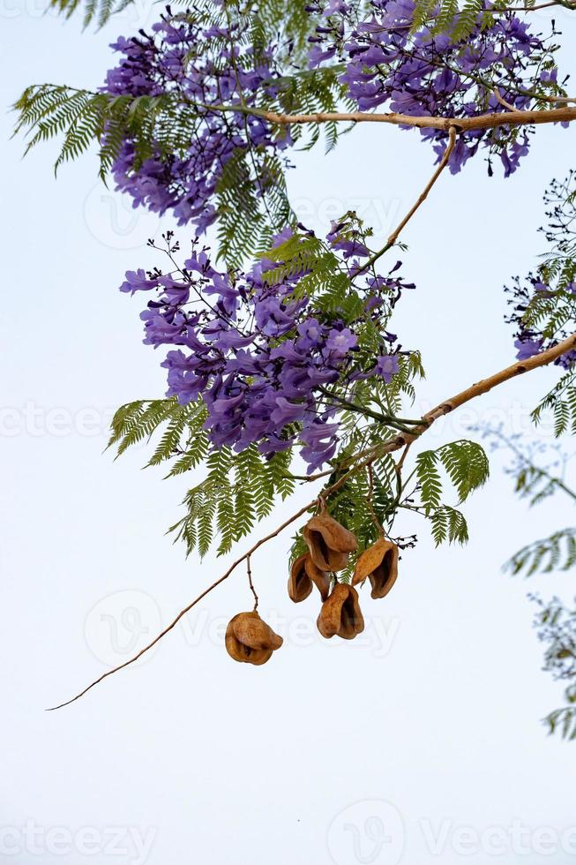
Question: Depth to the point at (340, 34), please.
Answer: 1826 millimetres

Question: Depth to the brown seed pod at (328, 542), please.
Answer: 1316 millimetres

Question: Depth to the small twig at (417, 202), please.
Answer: 1468 millimetres

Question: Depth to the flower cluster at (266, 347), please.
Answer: 1425 millimetres

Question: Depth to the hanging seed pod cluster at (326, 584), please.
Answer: 1355 millimetres

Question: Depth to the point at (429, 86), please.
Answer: 1746 millimetres

